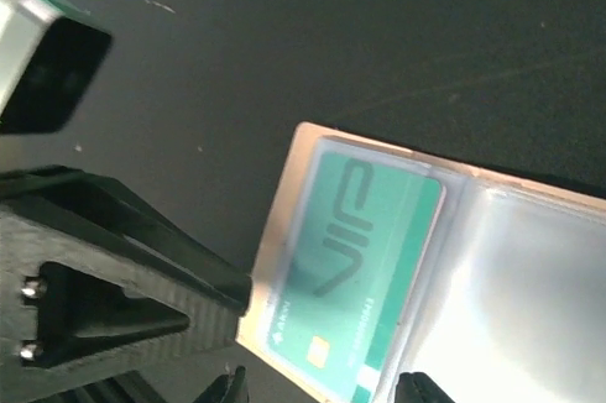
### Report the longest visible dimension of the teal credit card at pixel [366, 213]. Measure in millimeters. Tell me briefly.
The physical length of the teal credit card at pixel [366, 213] comes to roughly 89 mm.

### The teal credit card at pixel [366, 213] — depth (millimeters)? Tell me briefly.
The teal credit card at pixel [366, 213] appears at a camera distance of 181 mm.

